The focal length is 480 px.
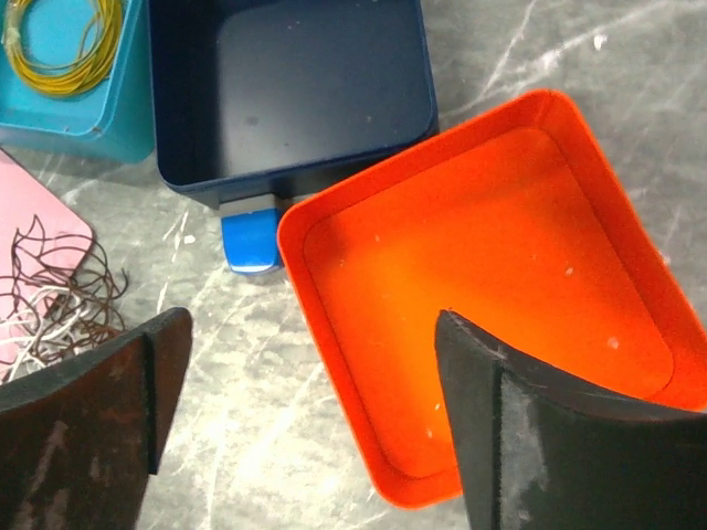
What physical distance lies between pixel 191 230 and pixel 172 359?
0.249 metres

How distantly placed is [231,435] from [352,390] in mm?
100

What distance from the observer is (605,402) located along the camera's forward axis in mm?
77

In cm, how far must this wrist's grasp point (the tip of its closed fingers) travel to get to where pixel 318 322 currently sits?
15.2

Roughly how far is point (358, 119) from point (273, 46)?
0.094 metres

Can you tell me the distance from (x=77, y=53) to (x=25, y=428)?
43.5 cm

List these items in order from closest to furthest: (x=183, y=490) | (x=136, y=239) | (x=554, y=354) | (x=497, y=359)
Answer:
(x=497, y=359) → (x=554, y=354) → (x=183, y=490) → (x=136, y=239)

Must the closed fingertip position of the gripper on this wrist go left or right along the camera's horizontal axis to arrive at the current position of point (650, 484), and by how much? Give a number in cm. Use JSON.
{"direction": "right", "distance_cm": 4.6}

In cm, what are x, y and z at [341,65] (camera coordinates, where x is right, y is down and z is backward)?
(-0.9, -14.6, -35.1)

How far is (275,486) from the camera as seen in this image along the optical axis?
328 mm

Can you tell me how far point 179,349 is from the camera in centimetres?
13.7

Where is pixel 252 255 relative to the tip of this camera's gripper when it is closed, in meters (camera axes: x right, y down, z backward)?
(-0.057, -0.024, -0.179)

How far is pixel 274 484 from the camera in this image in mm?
328

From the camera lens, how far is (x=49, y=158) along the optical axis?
1.305 ft

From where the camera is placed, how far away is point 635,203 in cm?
30.3

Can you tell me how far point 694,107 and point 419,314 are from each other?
21.2 centimetres

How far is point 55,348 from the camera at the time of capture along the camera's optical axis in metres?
0.362

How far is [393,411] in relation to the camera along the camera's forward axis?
0.316m

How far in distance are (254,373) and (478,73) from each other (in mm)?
262

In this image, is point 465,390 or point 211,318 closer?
point 465,390

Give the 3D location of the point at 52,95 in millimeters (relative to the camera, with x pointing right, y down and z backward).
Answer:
(-257, -145, -393)

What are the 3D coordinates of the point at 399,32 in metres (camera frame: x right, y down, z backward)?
(0.033, -0.167, -0.344)

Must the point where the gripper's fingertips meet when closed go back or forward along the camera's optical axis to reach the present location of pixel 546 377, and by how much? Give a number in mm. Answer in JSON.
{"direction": "back", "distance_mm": 58}

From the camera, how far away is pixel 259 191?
0.320 meters

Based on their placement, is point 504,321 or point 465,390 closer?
point 465,390

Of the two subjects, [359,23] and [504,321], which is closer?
[504,321]

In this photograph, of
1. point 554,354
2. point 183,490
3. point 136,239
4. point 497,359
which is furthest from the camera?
point 136,239
